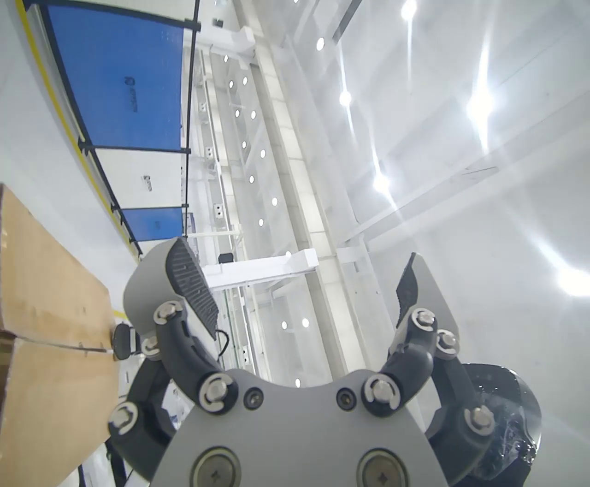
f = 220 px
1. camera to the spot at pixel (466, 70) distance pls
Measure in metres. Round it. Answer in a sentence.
It's about 2.9 m away.
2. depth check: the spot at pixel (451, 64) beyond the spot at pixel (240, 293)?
no
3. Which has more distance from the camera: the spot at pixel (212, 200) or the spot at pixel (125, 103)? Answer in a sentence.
I think the spot at pixel (212, 200).
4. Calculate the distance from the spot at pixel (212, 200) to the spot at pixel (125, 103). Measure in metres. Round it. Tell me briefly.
Best guess: 4.4 m.
